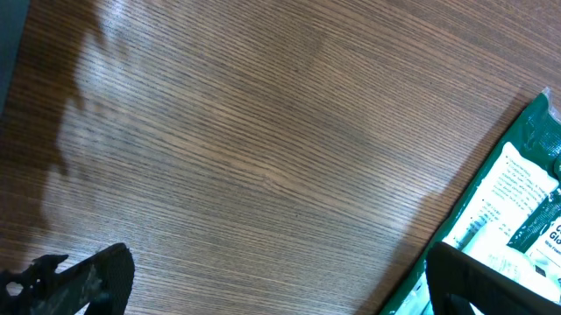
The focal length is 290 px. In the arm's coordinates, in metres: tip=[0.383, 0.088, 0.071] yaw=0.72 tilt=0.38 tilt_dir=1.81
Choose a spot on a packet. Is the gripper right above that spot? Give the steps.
Packet: at (514, 183)
Going straight down, the gripper lands at: (255, 196)
Error right in the picture ≈ 0.183 m
Error up in the picture ≈ 0.005 m
Picture right, in the arm's axes = (cos(yaw), sin(yaw)) = (cos(0.72), sin(0.72)) = (0.752, 0.659)
Picture up, in the arm's axes = (-sin(yaw), cos(yaw)) = (-0.659, 0.752)
Move = error right × picture right + error up × picture up = 0.183 × (0.752, 0.659) + 0.005 × (-0.659, 0.752) = (0.134, 0.124) m
Target = tip + move = (0.383, 0.088) + (0.134, 0.124) = (0.517, 0.212) m
Length of the move = √(0.134² + 0.124²) = 0.183 m
Lined up (within 0.02 m)? 0.183 ≥ 0.02, so no
